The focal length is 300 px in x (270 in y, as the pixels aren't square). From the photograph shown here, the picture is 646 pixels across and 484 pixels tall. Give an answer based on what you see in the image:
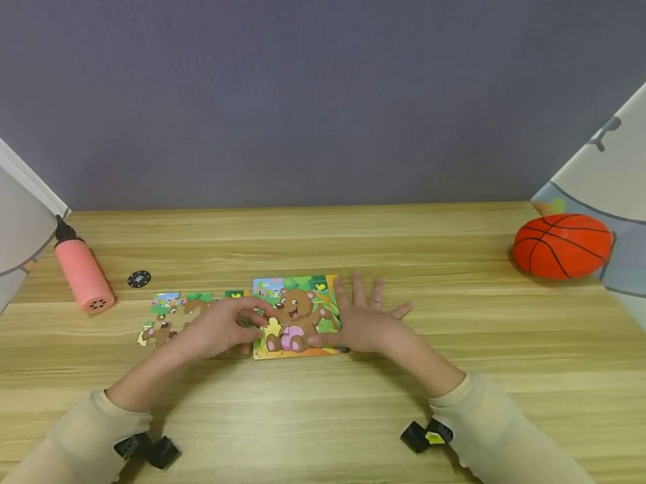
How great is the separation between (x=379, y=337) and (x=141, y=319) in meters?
0.36

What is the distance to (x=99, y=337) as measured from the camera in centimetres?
42.3

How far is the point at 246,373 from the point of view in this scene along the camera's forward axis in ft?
1.36

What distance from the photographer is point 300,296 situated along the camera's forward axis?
0.51m

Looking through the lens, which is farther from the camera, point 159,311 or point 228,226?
point 228,226

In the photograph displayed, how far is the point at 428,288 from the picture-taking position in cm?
53.5

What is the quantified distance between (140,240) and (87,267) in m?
0.11

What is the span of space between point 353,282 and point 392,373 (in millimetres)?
159

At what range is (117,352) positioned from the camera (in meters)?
0.41

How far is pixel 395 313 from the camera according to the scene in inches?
18.93

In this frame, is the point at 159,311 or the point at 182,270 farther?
the point at 182,270

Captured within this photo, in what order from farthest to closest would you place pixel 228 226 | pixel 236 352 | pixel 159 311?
1. pixel 228 226
2. pixel 159 311
3. pixel 236 352

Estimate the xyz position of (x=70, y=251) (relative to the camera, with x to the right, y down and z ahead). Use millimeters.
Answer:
(-429, 18, 471)

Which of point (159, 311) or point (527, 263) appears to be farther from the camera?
point (527, 263)

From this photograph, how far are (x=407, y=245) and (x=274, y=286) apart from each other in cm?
26.8

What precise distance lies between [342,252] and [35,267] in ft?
1.85

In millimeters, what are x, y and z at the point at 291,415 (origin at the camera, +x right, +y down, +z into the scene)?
(-40, 246, 387)

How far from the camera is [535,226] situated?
0.54m

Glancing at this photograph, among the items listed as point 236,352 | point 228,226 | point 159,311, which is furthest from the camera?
point 228,226

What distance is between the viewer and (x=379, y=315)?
41.7 centimetres

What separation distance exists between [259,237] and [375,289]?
0.790 ft

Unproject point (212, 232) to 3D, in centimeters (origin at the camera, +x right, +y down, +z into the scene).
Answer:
(-21.8, -2.2, 58.0)

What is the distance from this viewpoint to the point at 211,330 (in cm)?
35.9
